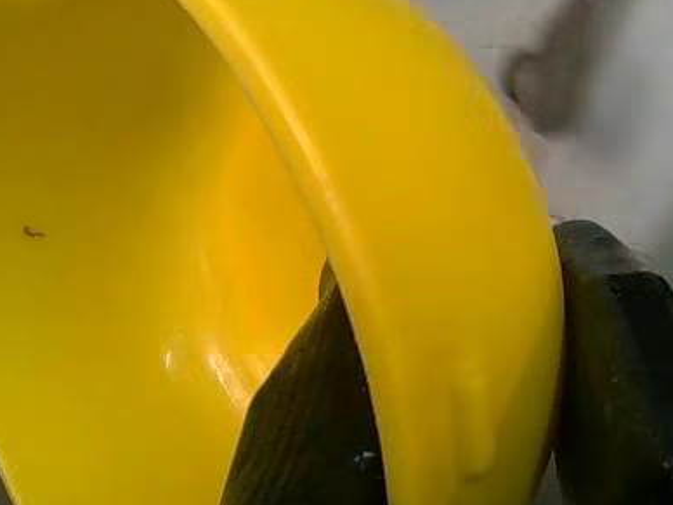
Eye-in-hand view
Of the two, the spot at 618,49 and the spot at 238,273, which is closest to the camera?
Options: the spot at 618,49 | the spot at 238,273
the spot at 238,273
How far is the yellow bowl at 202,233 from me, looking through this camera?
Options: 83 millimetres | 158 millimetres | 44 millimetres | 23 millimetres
158 millimetres
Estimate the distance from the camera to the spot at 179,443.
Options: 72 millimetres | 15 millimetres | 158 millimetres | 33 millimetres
158 millimetres
